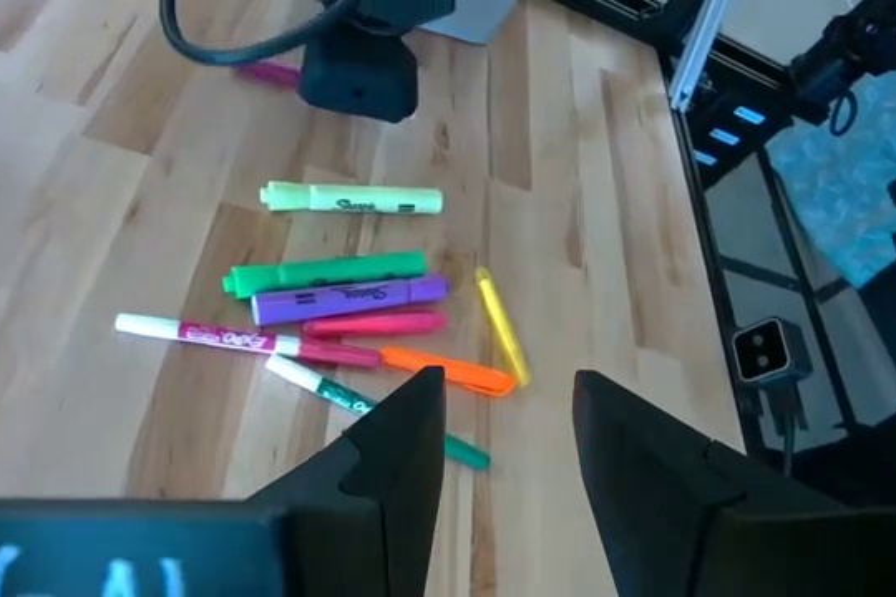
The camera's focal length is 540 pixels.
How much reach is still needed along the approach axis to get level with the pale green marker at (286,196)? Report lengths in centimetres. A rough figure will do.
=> 24 centimetres from the fingertips.
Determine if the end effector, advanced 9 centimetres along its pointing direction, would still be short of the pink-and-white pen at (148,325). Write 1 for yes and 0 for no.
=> 1
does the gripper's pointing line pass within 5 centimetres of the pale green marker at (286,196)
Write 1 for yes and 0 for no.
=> 0
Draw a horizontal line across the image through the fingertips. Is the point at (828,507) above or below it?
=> The point at (828,507) appears below the fingertips in the image.
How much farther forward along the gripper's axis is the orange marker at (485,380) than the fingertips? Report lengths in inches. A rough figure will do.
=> 8 inches ahead.
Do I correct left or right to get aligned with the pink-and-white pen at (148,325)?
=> Left, no doubt.
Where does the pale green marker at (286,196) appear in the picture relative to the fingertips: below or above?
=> The pale green marker at (286,196) appears above the fingertips in the picture.
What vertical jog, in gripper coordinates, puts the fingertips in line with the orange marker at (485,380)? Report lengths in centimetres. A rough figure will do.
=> In the gripper's own frame, the vertical correction needed to align with the orange marker at (485,380) is 10 centimetres down.
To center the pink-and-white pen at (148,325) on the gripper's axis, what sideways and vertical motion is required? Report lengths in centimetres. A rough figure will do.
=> The gripper should go 18 centimetres to the left and 5 centimetres down.
